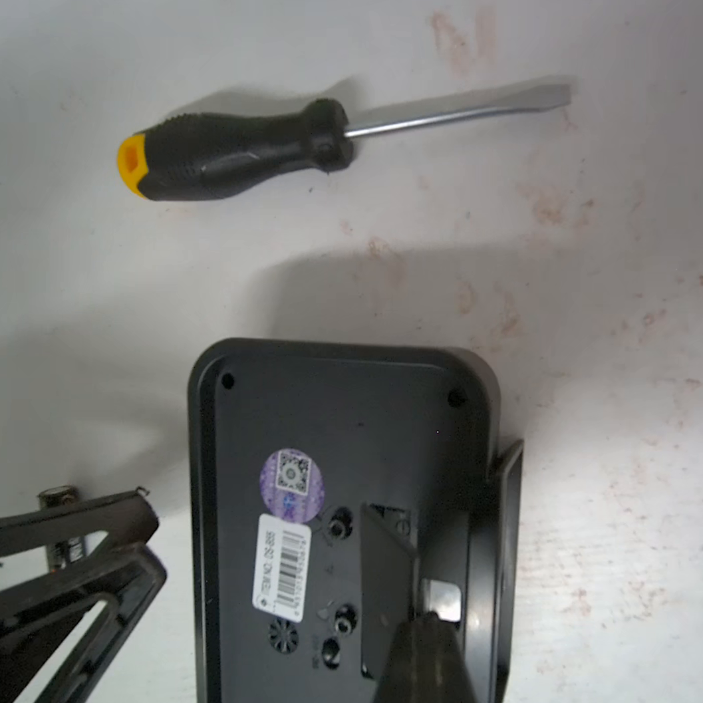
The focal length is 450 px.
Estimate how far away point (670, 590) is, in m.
0.152
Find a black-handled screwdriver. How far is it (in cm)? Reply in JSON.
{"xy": [201, 156], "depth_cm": 15.3}
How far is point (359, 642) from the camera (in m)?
0.141
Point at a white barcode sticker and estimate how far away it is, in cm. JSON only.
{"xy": [281, 536], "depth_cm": 14.6}
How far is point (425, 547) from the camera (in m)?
0.131
